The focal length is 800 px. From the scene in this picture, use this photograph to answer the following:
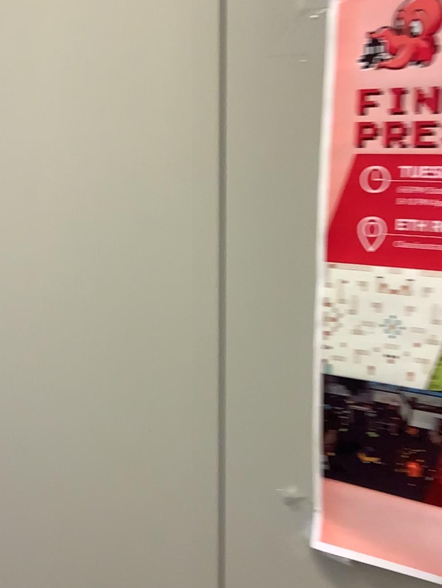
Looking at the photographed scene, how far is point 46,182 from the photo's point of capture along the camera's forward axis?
0.71 meters

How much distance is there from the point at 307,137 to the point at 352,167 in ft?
0.13

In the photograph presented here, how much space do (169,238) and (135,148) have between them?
0.26 feet

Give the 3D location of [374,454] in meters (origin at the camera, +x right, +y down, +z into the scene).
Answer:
(0.11, 0.12, 0.58)

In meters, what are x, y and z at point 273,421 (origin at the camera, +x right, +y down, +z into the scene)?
(0.04, 0.10, 0.63)

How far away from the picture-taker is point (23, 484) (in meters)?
0.79

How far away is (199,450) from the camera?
0.67m

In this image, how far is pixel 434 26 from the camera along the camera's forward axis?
511mm

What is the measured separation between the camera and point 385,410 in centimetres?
57

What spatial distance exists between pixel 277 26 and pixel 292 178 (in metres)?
0.11

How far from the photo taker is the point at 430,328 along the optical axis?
0.54m

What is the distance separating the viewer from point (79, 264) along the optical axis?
2.31 ft

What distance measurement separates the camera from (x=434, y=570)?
0.58 metres

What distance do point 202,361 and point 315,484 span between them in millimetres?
132

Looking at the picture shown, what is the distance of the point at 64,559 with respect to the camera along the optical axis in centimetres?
78

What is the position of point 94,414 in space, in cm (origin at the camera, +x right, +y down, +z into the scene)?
(-12, 11, 73)
